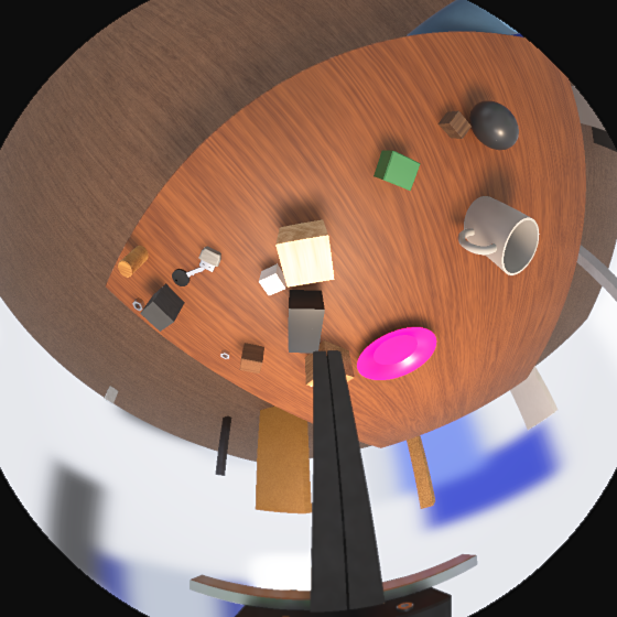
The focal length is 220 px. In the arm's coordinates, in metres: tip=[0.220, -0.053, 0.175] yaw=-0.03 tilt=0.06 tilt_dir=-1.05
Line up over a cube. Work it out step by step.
Cube: at (305, 253)
Going straight down, the gripper lands at: (313, 255)
Gap right in the image ≈ -0.007 m
Gap up in the image ≈ 0.003 m
Image right, in the arm's axes = (cos(yaw), sin(yaw)) = (cos(-0.03), sin(-0.03)) = (1.000, -0.030)
Image up, in the arm's axes = (-sin(yaw), cos(yaw)) = (0.030, 1.000)
Move = gap right × image right + gap up × image up = -0.007 × (1.000, -0.030) + 0.003 × (0.030, 1.000) = (-0.007, 0.003) m
Goal = tip + move = (0.220, -0.053) + (-0.007, 0.003) = (0.213, -0.050) m
Length of the move = √((-0.007)² + 0.003²) = 0.008 m
Lined up already (within 0.02 m)? 0.008 < 0.02, so yes
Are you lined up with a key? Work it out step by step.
Key: at (184, 275)
Going straight down, the gripper lands at: (313, 255)
Gap right in the image ≈ -0.175 m
Gap up in the image ≈ -0.039 m
Image right, in the arm's axes = (cos(yaw), sin(yaw)) = (cos(-0.03), sin(-0.03)) = (1.000, -0.030)
Image up, in the arm's axes = (-sin(yaw), cos(yaw)) = (0.030, 1.000)
Move = gap right × image right + gap up × image up = -0.175 × (1.000, -0.030) + (-0.039) × (0.030, 1.000) = (-0.176, -0.034) m
Goal = tip + move = (0.220, -0.053) + (-0.176, -0.034) = (0.044, -0.087) m
Length of the move = √((-0.176)² + (-0.034)²) = 0.179 m
Lined up (within 0.02 m)? 0.179 ≥ 0.02, so no
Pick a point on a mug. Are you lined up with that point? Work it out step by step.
Mug: at (496, 231)
Going straight down, the gripper lands at: (313, 255)
Gap right in the image ≈ 0.211 m
Gap up in the image ≈ 0.049 m
Image right, in the arm's axes = (cos(yaw), sin(yaw)) = (cos(-0.03), sin(-0.03)) = (1.000, -0.030)
Image up, in the arm's axes = (-sin(yaw), cos(yaw)) = (0.030, 1.000)
Move = gap right × image right + gap up × image up = 0.211 × (1.000, -0.030) + 0.049 × (0.030, 1.000) = (0.212, 0.043) m
Goal = tip + move = (0.220, -0.053) + (0.212, 0.043) = (0.432, -0.010) m
Length of the move = √(0.212² + 0.043²) = 0.216 m
Lined up (within 0.02 m)? 0.216 ≥ 0.02, so no
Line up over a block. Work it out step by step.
Block: at (305, 320)
Going straight down, the gripper lands at: (313, 255)
Gap right in the image ≈ -0.009 m
Gap up in the image ≈ -0.094 m
Image right, in the arm's axes = (cos(yaw), sin(yaw)) = (cos(-0.03), sin(-0.03)) = (1.000, -0.030)
Image up, in the arm's axes = (-sin(yaw), cos(yaw)) = (0.030, 1.000)
Move = gap right × image right + gap up × image up = -0.009 × (1.000, -0.030) + (-0.094) × (0.030, 1.000) = (-0.012, -0.094) m
Goal = tip + move = (0.220, -0.053) + (-0.012, -0.094) = (0.208, -0.147) m
Length of the move = √((-0.012)² + (-0.094)²) = 0.095 m
Lined up already (within 0.02 m)? 0.095 ≥ 0.02, so no
